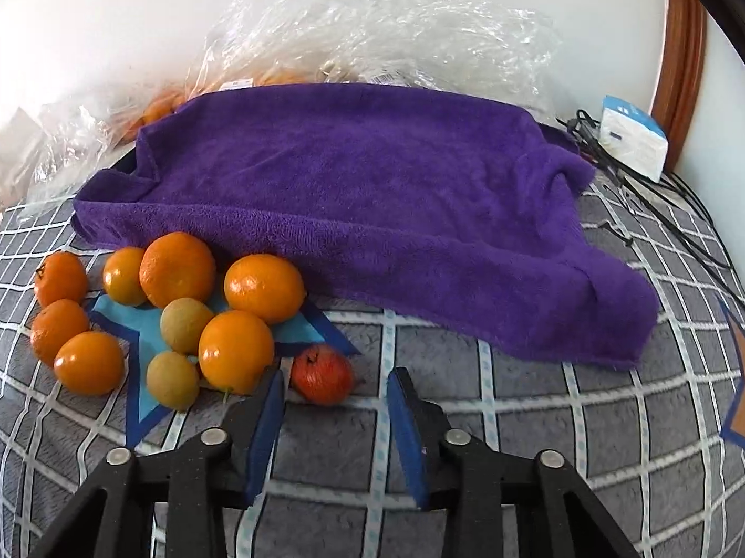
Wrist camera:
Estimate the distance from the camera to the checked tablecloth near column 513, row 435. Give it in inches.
4.1 inches
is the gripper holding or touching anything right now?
it doesn't look like it's holding anything, though a small red fruit sits just ahead of its open jaws.
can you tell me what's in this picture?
an open black and blue gripper is reaching over a grey checked cloth with a bunch of orange, red and greenish-brown fruits on it, a purple towel behind them, and some clear plastic bags and cables at the back.
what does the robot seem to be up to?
it looks like it's about to pick up one of the fruits from the table.
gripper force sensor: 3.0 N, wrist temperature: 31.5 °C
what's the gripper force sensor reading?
the gripper force sensor reads 3.0 N.
